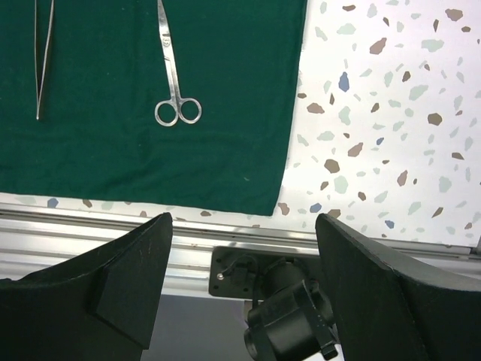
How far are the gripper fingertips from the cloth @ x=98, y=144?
roughly 10.6 in

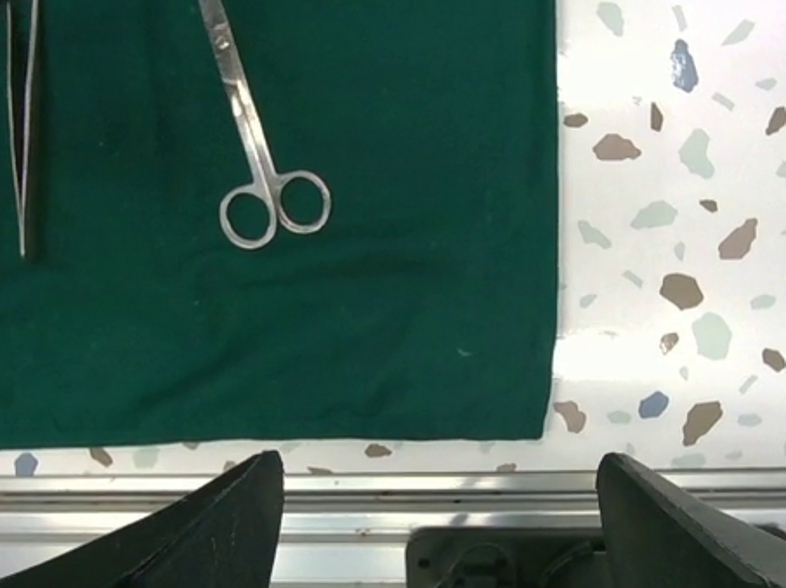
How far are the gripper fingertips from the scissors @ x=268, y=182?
roughly 8.7 in

